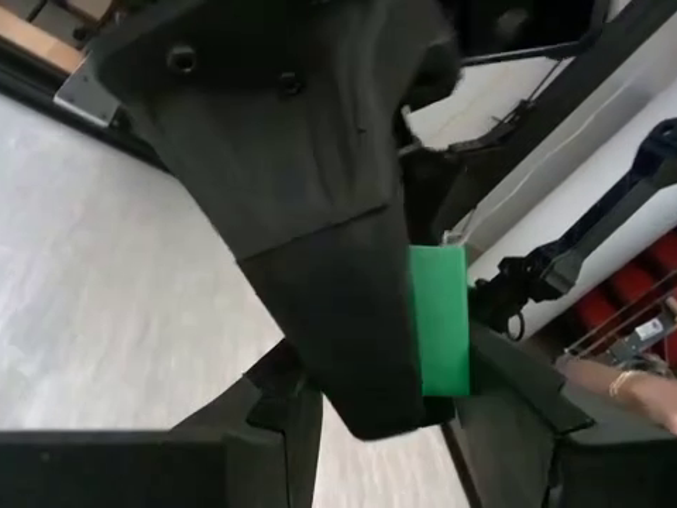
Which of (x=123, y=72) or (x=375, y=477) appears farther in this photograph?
(x=375, y=477)

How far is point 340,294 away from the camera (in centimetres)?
7.5

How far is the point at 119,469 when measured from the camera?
35mm

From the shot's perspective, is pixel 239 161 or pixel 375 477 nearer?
pixel 239 161

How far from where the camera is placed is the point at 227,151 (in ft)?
0.25

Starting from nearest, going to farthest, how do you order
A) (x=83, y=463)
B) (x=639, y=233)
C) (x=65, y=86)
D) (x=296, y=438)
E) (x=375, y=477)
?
(x=83, y=463) < (x=296, y=438) < (x=375, y=477) < (x=65, y=86) < (x=639, y=233)

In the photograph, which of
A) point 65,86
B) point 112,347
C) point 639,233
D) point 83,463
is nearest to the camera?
point 83,463

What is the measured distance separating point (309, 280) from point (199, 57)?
0.04m

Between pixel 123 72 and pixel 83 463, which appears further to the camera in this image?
pixel 123 72

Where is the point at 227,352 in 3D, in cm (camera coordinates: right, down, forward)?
(-8.8, 7.8, 36.1)

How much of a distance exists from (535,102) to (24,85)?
0.52 meters

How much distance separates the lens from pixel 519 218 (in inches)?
112.28

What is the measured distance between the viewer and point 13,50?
430 millimetres

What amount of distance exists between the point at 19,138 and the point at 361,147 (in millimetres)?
416

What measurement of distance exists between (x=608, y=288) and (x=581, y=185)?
2.158 feet

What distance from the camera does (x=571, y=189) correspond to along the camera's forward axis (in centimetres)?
264.2

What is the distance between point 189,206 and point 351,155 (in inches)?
16.48

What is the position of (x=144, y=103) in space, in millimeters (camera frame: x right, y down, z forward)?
(-33, -25, 76)

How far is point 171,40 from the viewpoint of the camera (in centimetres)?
7.2

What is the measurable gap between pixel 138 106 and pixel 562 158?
2959 millimetres

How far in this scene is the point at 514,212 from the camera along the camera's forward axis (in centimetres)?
284.7

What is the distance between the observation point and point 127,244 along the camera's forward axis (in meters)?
0.37

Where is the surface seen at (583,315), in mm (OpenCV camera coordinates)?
(1501, 377, 2791)
